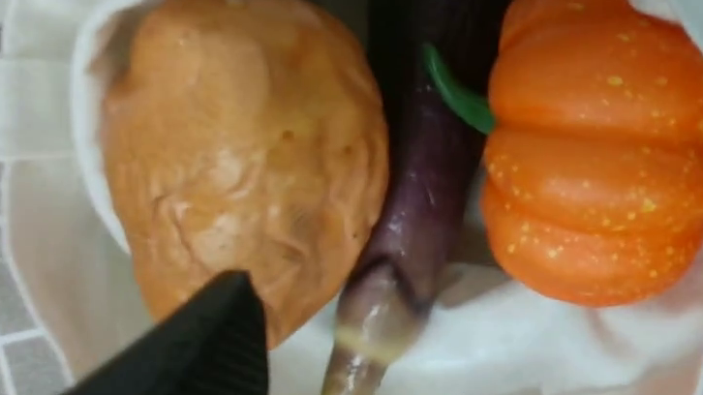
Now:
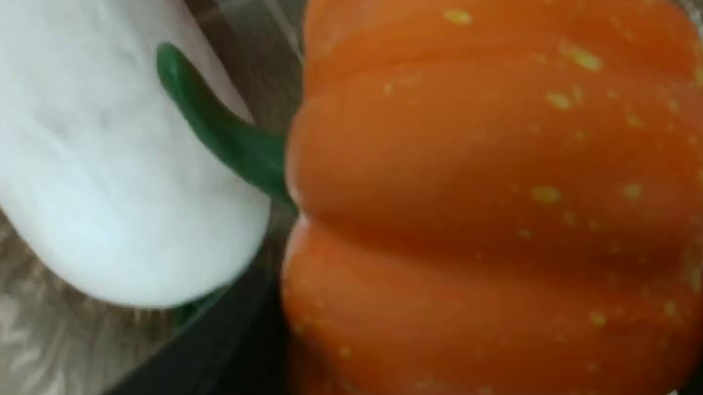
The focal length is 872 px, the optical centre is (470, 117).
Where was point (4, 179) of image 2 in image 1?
out of view
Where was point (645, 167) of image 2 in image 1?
moved
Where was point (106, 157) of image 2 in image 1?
out of view
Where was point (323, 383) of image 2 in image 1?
on the gripper
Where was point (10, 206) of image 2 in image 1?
out of view
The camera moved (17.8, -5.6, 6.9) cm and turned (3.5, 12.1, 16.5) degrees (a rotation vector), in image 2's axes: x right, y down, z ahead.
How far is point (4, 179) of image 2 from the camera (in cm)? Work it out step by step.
Match in image 1: out of view, so can't triangulate
Depth: about 16.1 cm
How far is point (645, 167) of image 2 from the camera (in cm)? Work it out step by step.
Match in image 1: it moved, so can't triangulate
Depth: about 8.9 cm
